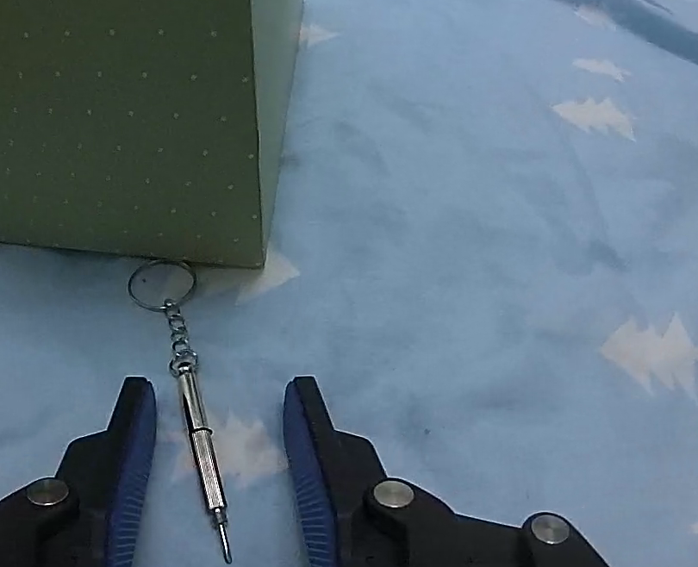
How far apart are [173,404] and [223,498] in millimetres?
27

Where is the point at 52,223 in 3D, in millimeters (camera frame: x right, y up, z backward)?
(-84, 17, -133)

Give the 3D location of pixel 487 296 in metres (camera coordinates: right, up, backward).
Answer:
(0.040, -0.004, -0.148)

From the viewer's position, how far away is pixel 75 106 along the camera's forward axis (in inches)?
3.96

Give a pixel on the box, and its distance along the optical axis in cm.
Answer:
[45, 70], 9.2 cm

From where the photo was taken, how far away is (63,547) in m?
0.063

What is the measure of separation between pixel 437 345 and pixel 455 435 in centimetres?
2.5

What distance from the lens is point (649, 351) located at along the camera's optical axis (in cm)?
14.1

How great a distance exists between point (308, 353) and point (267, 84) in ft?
0.218

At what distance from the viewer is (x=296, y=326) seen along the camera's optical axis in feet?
0.454

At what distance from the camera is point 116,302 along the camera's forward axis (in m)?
0.136

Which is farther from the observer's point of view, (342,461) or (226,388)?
(226,388)

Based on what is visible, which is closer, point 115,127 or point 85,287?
point 115,127

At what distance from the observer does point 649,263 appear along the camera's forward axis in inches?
6.36

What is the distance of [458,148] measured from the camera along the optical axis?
0.184 m

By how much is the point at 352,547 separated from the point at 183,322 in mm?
82

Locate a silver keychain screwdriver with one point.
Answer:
(198, 441)

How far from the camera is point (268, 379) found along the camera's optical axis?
12.8 centimetres

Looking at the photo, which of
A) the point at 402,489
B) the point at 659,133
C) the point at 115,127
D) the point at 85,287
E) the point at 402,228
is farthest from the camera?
the point at 659,133
